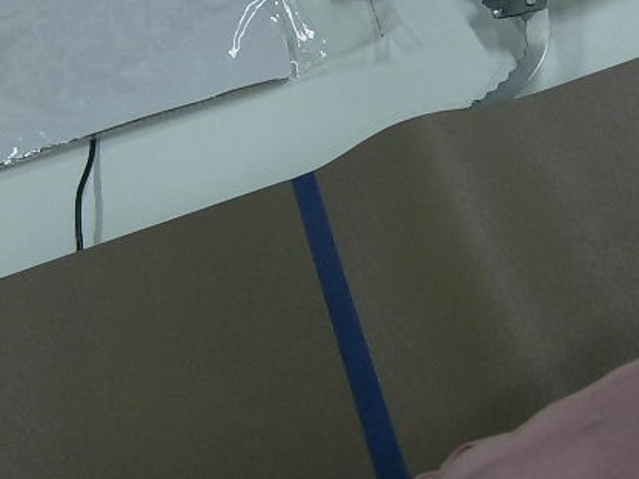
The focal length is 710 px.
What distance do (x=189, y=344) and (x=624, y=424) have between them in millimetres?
154

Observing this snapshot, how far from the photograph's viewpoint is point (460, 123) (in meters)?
0.290

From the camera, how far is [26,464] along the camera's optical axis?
0.878 ft

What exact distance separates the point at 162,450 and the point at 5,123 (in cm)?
33.8

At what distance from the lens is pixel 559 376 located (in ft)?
0.774

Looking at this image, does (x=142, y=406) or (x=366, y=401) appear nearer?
(x=366, y=401)

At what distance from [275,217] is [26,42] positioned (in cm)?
35.5

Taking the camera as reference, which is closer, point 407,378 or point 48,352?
point 407,378

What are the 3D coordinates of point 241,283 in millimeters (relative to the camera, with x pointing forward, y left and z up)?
(282, 30, -17)

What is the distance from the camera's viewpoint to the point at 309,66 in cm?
47.3

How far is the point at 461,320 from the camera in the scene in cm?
25.3

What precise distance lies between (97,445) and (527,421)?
0.496 ft

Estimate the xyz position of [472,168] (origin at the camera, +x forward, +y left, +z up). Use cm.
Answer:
(28.0, -6.1, 2.8)

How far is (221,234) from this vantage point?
295mm

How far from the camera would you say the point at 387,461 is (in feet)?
0.775

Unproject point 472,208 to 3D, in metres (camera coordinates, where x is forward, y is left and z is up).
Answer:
(0.272, -0.059, 0.012)

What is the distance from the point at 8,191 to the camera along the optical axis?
0.480 meters

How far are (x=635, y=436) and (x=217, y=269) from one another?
0.161 m

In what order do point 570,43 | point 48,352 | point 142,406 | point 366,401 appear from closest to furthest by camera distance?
point 366,401 → point 142,406 → point 48,352 → point 570,43

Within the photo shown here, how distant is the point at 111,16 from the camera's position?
53.7cm

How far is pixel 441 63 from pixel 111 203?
227 millimetres

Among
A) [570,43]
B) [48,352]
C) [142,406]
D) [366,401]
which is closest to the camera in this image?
[366,401]

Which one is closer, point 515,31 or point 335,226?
point 335,226
